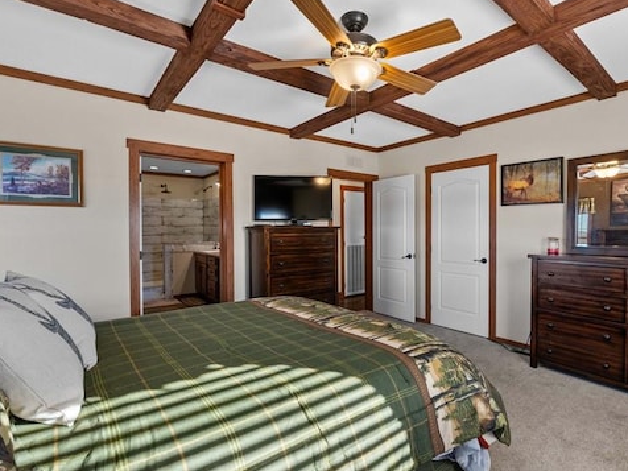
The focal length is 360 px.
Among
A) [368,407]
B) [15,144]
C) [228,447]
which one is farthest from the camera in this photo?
[15,144]

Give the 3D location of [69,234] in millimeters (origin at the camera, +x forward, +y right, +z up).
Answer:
(3341, -2078, 13)

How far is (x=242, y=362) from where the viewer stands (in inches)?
57.4

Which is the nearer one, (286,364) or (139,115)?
(286,364)

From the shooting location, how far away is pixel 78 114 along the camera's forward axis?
3355 mm

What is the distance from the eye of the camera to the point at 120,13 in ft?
6.99

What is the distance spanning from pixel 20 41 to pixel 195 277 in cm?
439

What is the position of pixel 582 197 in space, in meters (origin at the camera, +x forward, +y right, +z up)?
(3.09, 2.50, 0.36)

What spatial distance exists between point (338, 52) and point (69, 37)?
184cm

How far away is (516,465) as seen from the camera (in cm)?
184

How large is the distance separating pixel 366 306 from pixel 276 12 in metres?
4.28

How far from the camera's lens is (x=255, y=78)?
9.91 feet

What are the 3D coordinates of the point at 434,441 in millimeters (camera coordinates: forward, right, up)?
(1342, 470, -791)

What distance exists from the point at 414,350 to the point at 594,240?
2.60 meters

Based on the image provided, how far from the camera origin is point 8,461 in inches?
33.0

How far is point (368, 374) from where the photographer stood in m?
1.33

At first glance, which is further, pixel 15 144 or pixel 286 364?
pixel 15 144

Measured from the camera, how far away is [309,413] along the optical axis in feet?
3.81

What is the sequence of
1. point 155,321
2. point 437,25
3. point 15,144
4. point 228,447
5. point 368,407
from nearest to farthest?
point 228,447 < point 368,407 < point 437,25 < point 155,321 < point 15,144

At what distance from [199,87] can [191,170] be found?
159 inches

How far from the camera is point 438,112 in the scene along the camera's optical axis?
12.0ft

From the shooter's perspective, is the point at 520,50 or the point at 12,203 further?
the point at 12,203

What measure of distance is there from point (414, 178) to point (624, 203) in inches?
93.1
